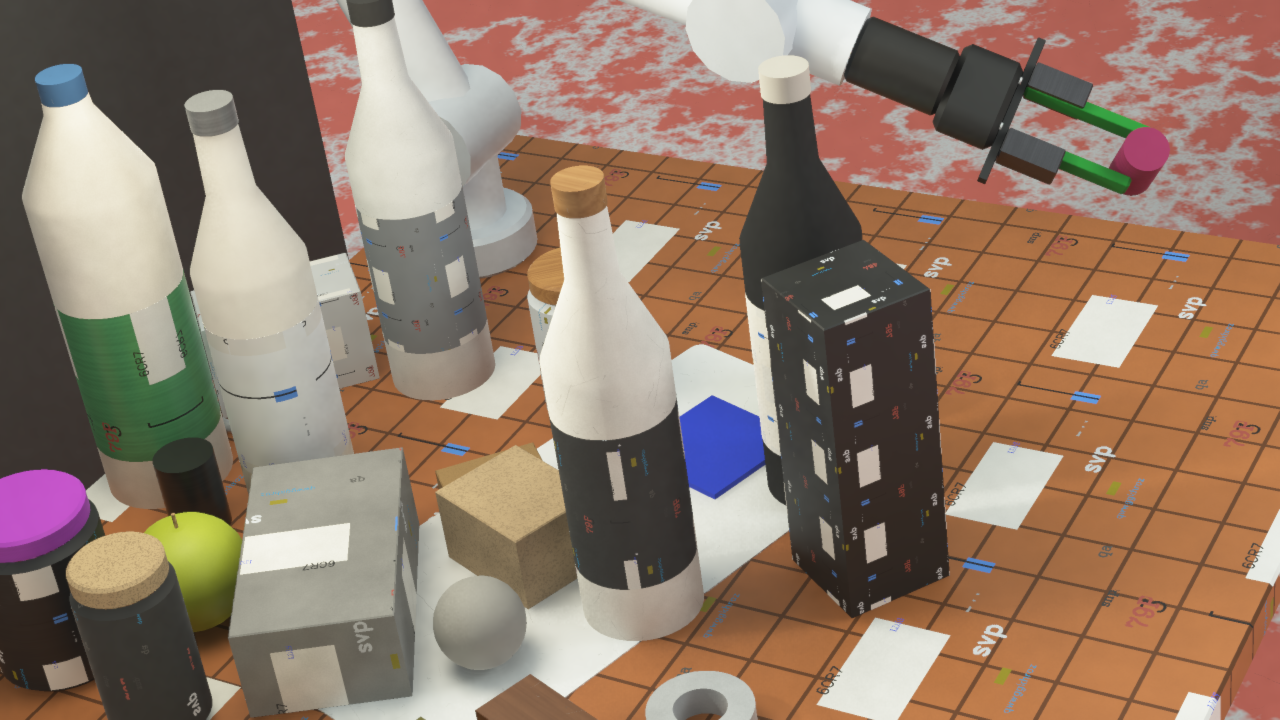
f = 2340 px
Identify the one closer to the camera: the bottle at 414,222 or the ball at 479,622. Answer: I'd say the ball.
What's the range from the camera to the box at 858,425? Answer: Looks like 1.36 m.
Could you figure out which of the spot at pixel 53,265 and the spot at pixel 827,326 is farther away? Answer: That would be the spot at pixel 53,265.
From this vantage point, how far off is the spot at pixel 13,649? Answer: 1.44 m.
